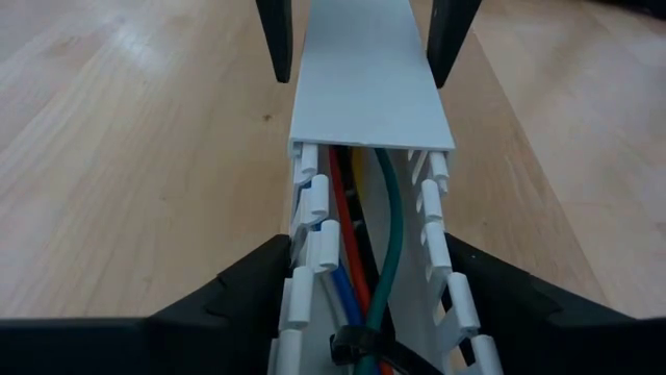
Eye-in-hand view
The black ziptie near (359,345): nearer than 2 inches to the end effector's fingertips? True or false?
true
